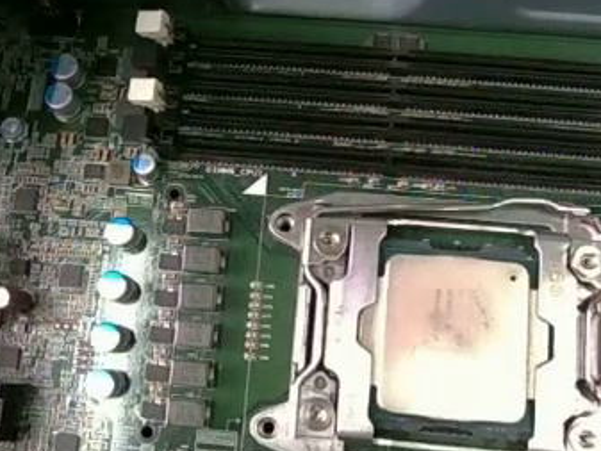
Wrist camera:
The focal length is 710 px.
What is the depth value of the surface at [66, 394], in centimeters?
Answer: 18.9 cm.
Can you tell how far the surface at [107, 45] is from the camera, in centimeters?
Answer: Somewhere near 21.0 cm.
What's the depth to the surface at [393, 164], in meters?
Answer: I'd say 0.200 m.
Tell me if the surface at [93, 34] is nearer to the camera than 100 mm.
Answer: No
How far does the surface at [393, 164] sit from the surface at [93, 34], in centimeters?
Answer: Close to 9.8 cm.
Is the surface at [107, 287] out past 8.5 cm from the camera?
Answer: Yes
